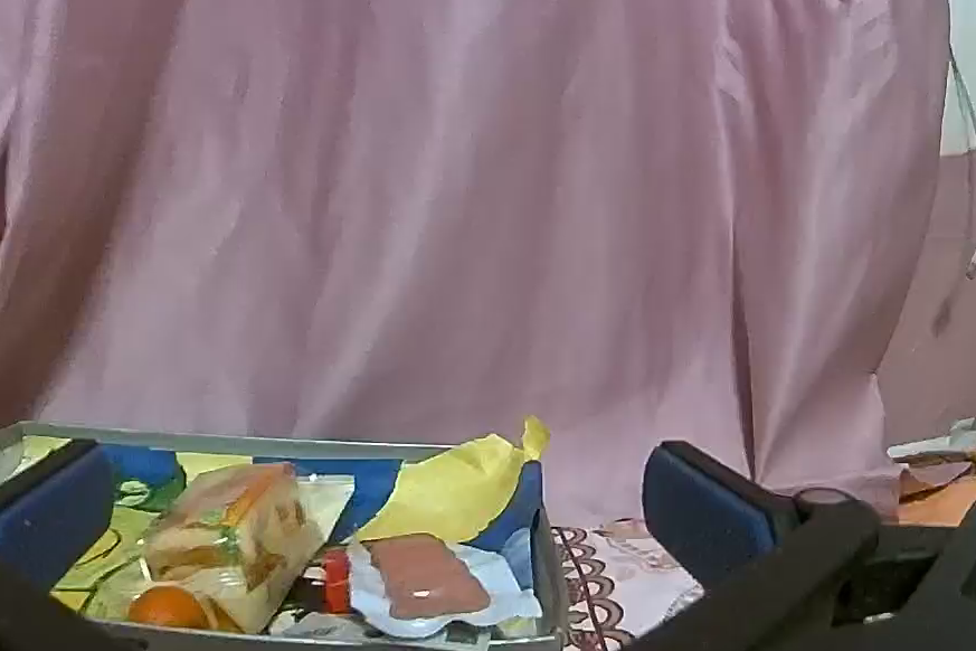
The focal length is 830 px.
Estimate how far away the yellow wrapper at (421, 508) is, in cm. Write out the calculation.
Real size ≈ 10.4 cm
Opposite edges: (356, 532), (521, 472)
Size in the image = √((521 − 356)² + (532 − 472)²) = 176 px
Depth = focal length × real size ÷ size in the image = 830 × 10.4 ÷ 176 = 49.0 cm
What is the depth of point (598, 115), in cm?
57.8
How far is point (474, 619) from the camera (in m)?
0.267
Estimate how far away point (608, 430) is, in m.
0.626
